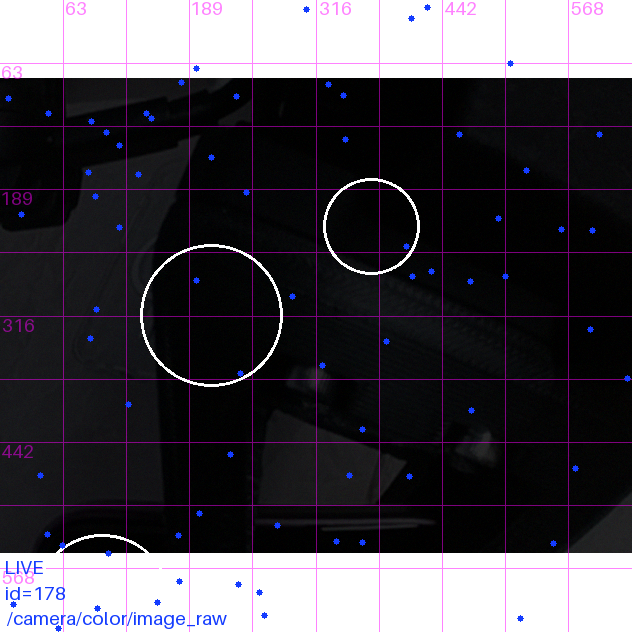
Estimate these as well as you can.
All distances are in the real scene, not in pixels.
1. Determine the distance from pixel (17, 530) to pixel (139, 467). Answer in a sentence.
That's roughly 3.0 inches.
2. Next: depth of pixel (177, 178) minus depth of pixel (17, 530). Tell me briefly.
Looks like 4.5 inches.
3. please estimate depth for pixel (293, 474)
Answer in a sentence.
I'd say 10.3 inches.
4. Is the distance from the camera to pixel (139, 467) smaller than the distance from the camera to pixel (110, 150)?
No
